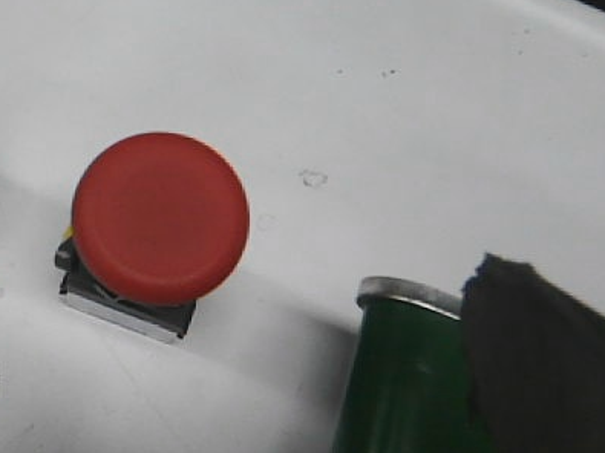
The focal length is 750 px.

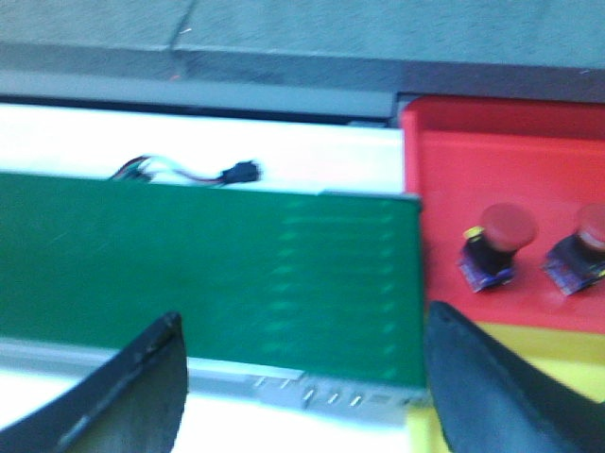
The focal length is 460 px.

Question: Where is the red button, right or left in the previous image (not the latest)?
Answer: left

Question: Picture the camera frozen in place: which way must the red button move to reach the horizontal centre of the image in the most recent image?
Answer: left

